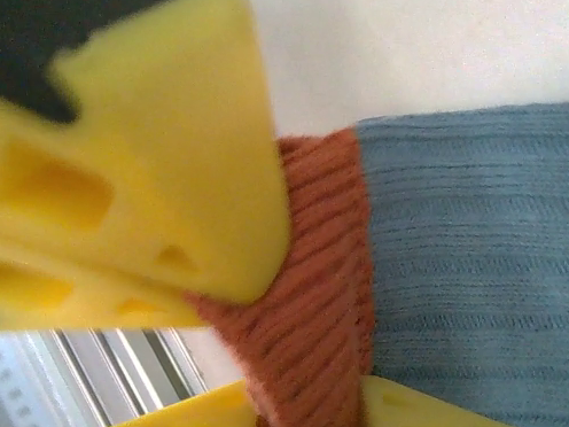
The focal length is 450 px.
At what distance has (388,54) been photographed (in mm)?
111

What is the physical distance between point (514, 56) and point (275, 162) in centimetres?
6.7

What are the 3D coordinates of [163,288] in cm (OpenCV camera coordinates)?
(-1.5, 1.0, 5.8)

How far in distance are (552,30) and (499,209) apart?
3.8 centimetres

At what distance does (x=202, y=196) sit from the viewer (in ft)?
0.160

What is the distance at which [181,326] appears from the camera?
6.5cm

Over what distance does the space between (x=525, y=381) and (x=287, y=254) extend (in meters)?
0.068

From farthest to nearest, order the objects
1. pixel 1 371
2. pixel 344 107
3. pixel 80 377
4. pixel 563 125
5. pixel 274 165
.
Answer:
pixel 1 371 > pixel 80 377 > pixel 344 107 > pixel 563 125 > pixel 274 165

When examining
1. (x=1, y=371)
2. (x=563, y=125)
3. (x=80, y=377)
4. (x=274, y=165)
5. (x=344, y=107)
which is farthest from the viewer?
(x=1, y=371)

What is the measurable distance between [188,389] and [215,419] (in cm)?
10.8

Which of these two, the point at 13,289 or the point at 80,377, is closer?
the point at 13,289

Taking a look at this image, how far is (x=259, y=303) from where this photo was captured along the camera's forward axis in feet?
0.207

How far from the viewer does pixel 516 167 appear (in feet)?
0.313

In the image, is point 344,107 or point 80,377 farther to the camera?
point 80,377

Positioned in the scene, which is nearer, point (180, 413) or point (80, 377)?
point (180, 413)

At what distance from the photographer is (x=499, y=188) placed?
97 millimetres

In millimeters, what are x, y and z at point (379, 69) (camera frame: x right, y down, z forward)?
(24, -36, 113)

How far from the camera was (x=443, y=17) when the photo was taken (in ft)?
0.337

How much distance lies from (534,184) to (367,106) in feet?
0.145

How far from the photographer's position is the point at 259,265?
0.061 meters

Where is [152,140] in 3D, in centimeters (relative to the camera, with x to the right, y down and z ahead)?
(-1.2, -0.7, 4.2)

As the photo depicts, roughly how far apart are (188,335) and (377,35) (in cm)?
12.0

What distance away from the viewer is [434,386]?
10.3 centimetres
